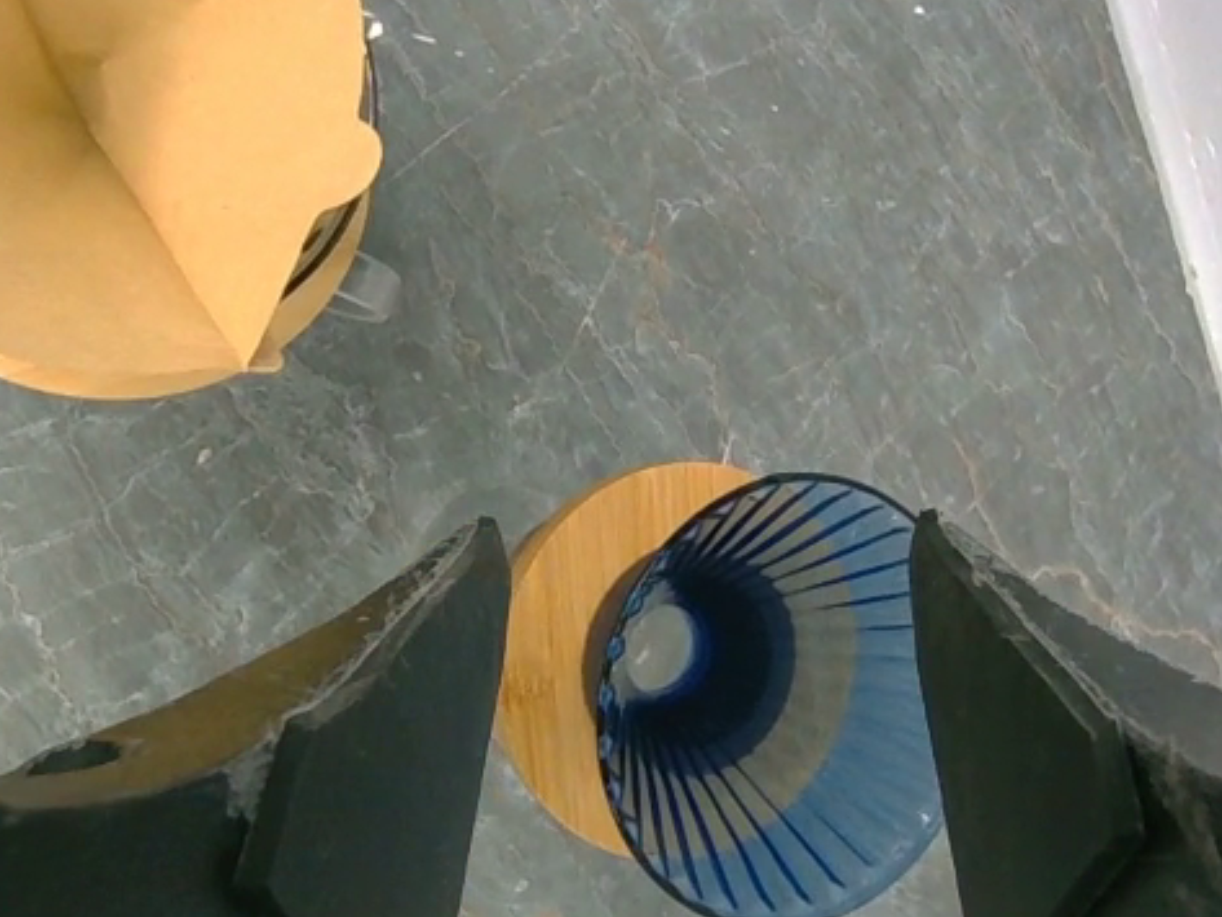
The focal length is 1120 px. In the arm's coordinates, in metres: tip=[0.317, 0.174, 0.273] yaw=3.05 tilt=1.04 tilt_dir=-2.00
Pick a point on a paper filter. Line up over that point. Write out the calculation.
Paper filter: at (47, 83)
Going straight down, the gripper lands at: (331, 511)
Error right in the image ≈ -0.084 m
Error up in the image ≈ 0.099 m
Image right, in the arm's axes = (cos(yaw), sin(yaw)) = (cos(3.05), sin(3.05)) = (-0.996, 0.091)
Image up, in the arm's axes = (-sin(yaw), cos(yaw)) = (-0.091, -0.996)
Move = error right * image right + error up * image up = -0.084 * (-0.996, 0.091) + 0.099 * (-0.091, -0.996) = (0.075, -0.106) m
Goal = tip + move = (0.317, 0.174) + (0.075, -0.106) = (0.392, 0.068) m
Distance to move = sqrt(0.075^2 + (-0.106)^2) = 0.130 m
Lined up to begin with (within 0.02 m)? 0.130 >= 0.02, so no
